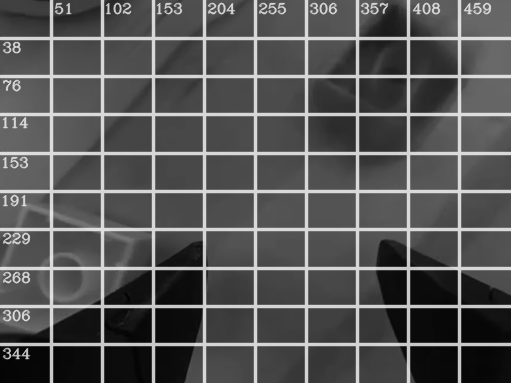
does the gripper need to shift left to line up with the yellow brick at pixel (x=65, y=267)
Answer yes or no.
Yes.
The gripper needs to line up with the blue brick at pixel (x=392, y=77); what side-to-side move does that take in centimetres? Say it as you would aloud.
Right: three centimetres.
